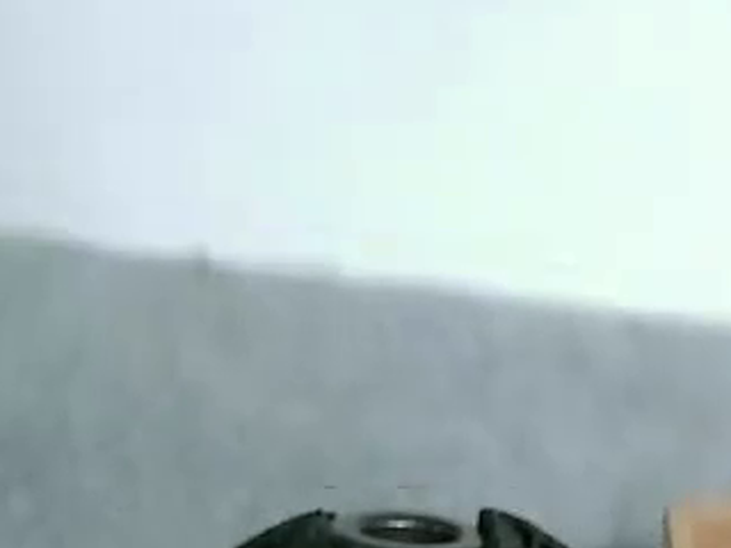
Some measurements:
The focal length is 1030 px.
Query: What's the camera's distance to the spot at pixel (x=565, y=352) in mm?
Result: about 426mm
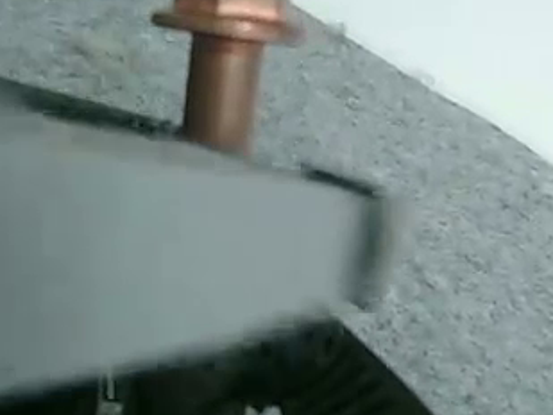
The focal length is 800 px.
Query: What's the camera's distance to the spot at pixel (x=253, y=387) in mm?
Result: about 112mm
